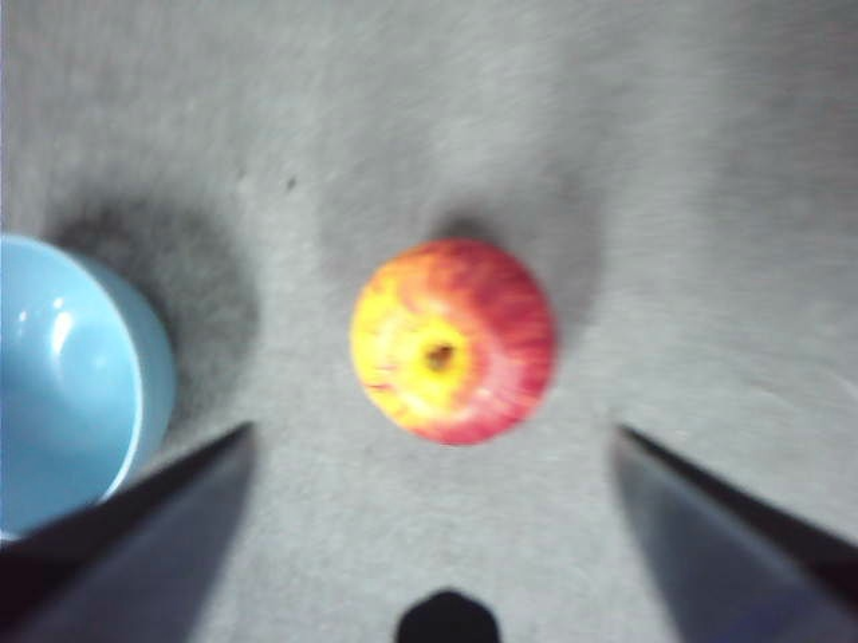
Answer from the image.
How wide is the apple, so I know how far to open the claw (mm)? 72
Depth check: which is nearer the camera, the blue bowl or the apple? apple
